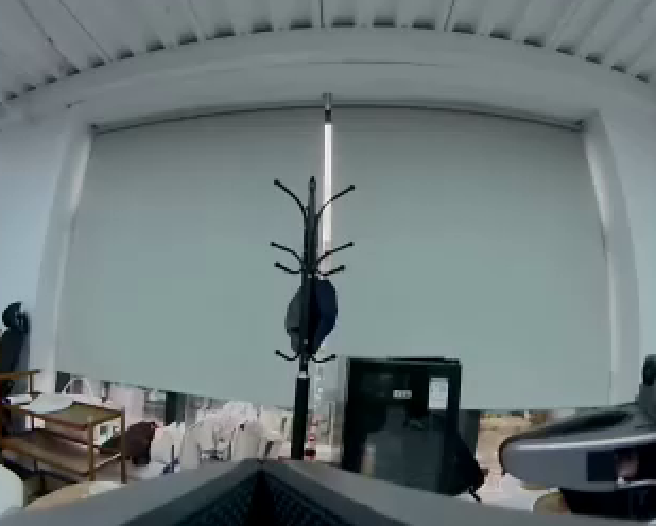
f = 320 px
the spot at pixel (357, 382) vs the spot at pixel (79, 446) farther: spot at pixel (79, 446)
distance camera to the spot at pixel (423, 26) (m): 1.78
the spot at pixel (255, 240) camera distance (m): 1.76
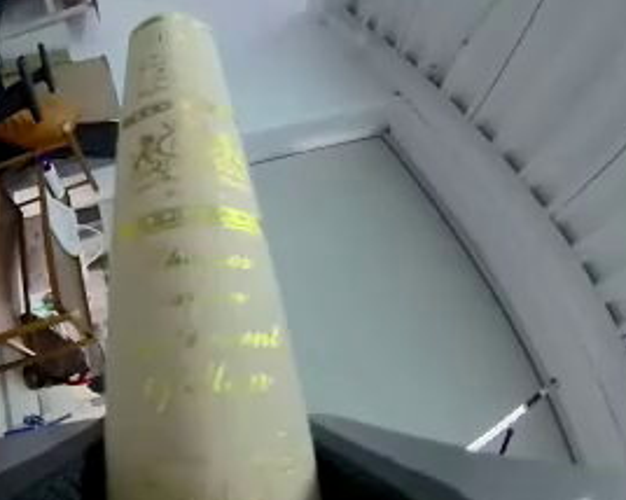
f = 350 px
the book located at (192, 337) vs the spot at pixel (484, 269) farther: spot at pixel (484, 269)
distance camera to the spot at pixel (227, 447) (m): 0.06
the spot at pixel (451, 283) camera distance (m): 1.89
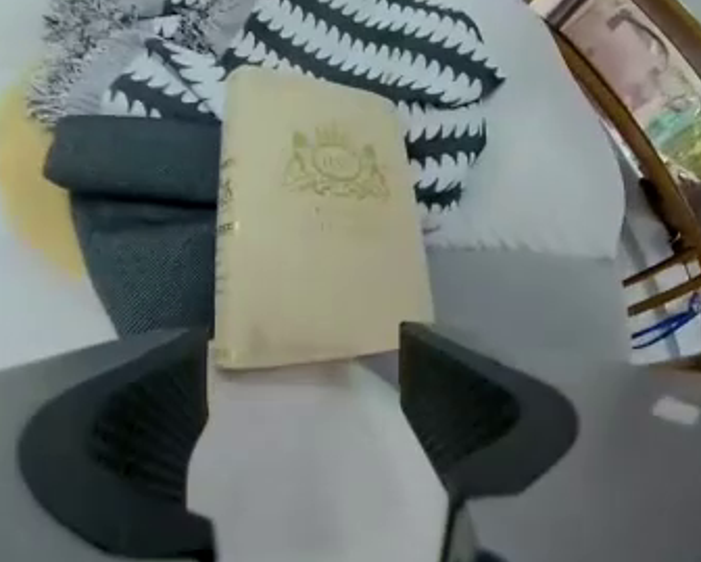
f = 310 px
distance camera to the cream book located at (316, 243) (m): 0.22
the spot at pixel (524, 291) camera distance (m): 0.35
